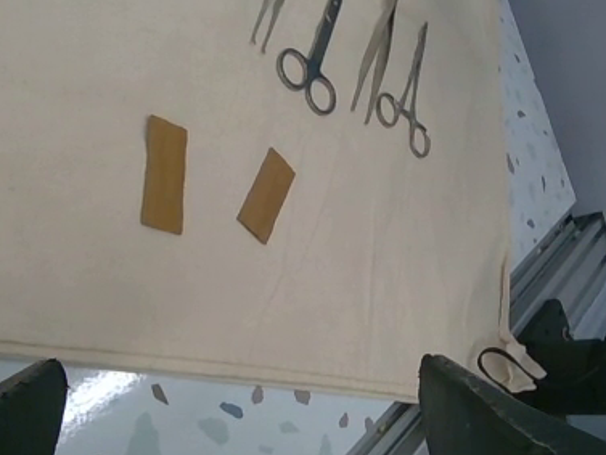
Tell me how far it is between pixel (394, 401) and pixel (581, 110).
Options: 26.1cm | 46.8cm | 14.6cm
46.8cm

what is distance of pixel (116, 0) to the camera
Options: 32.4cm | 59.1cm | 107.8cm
32.4cm

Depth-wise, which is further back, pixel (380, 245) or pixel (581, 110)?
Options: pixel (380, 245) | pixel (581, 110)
pixel (581, 110)

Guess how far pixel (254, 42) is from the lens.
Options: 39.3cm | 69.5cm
39.3cm

